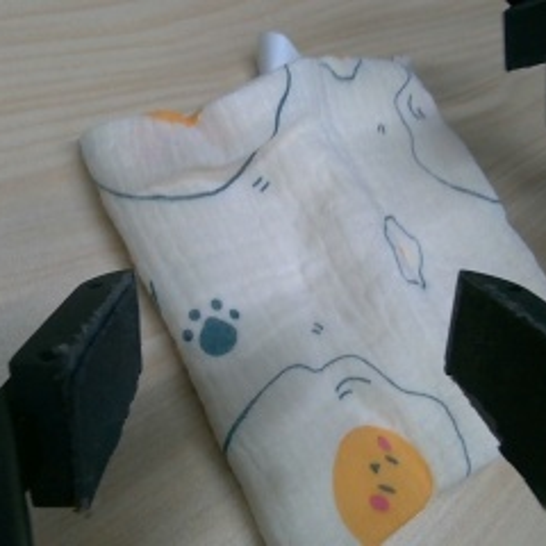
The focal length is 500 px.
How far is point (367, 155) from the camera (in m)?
0.19
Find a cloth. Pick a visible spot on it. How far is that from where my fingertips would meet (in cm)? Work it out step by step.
Where the fingertips would meet: at (294, 306), depth ≈ 11.4 cm
Cloth: at (301, 201), depth ≈ 16.2 cm
Ahead = object depth - fingertip depth = 16.2 - 11.4 = 4.8 cm
Right of the fingertips ≈ 0.6 cm
Down from the fingertips ≈ -3.1 cm
Distance = sqrt(ahead^2 + right^2 + down^2) = sqrt(4.8^2 + 0.6^2 + (-3.1)^2) = 5.7 cm
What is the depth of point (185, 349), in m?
0.13
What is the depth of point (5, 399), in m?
0.07
